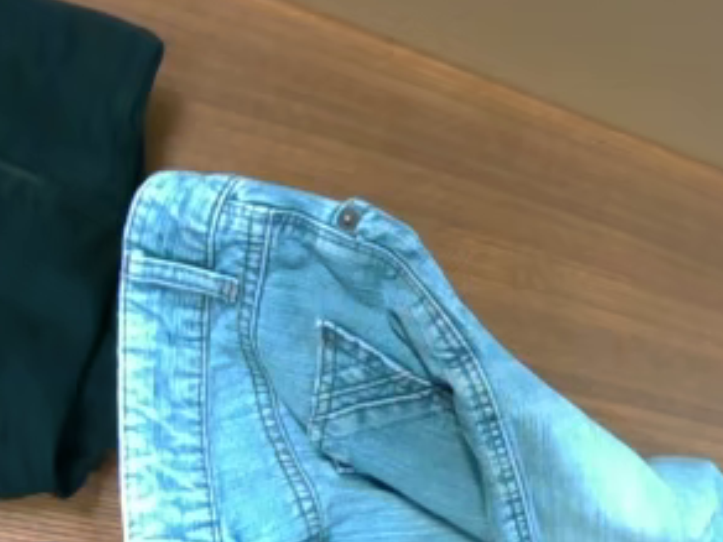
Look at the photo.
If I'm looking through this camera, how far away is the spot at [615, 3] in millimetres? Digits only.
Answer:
507
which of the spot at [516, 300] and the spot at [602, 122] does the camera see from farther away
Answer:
spot at [602, 122]
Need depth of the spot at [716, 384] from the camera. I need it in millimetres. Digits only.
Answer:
536
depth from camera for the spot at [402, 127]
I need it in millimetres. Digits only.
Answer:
537
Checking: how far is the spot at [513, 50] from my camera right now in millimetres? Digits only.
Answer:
559
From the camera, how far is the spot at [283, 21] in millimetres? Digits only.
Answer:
542
